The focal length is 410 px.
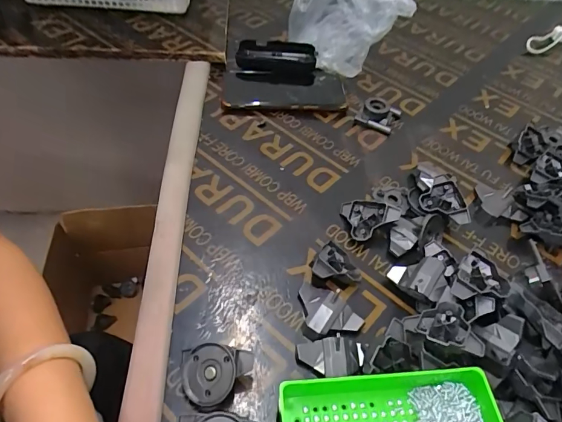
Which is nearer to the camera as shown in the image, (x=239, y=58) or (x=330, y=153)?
(x=330, y=153)

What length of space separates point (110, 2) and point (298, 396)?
24.49 inches

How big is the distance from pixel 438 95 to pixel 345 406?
450mm

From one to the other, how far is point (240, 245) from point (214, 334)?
0.091m

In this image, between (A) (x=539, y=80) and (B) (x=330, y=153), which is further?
(A) (x=539, y=80)

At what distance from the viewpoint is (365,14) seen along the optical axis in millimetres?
498

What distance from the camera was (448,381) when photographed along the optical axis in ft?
0.997

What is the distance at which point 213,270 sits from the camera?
37.6 centimetres

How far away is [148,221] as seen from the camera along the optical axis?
954 millimetres

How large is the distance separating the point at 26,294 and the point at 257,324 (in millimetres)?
185

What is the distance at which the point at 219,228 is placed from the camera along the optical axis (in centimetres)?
40.5

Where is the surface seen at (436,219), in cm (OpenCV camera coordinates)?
(14.8, 0.8, 39.1)

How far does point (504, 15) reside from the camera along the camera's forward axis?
0.716 meters

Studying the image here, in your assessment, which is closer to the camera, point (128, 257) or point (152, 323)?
point (152, 323)

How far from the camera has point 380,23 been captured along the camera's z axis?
1.588ft

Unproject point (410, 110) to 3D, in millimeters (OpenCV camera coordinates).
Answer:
(172, -133, 544)

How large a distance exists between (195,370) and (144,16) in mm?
538

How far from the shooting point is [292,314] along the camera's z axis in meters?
0.353

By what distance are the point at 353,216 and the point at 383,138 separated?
0.472 ft

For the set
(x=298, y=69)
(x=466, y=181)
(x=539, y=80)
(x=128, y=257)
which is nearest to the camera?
(x=466, y=181)

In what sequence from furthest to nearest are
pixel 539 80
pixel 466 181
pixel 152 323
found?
pixel 539 80
pixel 466 181
pixel 152 323

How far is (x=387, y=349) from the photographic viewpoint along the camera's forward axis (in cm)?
31.8

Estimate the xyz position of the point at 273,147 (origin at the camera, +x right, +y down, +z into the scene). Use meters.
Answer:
(-0.009, -0.075, 0.486)
